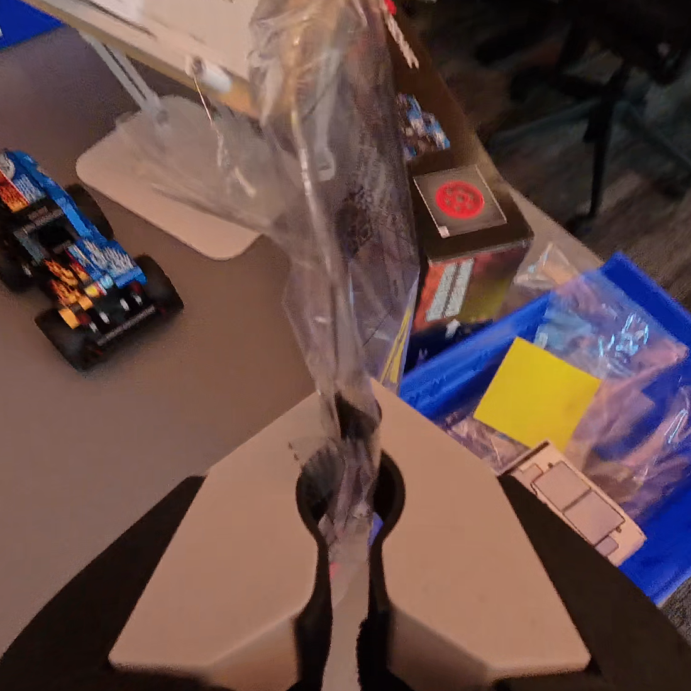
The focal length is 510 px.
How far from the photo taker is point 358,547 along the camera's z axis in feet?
0.348

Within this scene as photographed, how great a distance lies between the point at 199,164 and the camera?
2.011 ft

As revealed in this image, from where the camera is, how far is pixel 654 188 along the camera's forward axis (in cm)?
172.0

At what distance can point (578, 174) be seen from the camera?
5.703 feet

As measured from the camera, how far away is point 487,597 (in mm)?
67

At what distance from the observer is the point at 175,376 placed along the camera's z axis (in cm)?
47.4

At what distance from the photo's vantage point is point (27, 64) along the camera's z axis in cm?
70.3

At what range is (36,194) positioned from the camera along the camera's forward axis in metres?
0.435

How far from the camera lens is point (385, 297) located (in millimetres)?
114
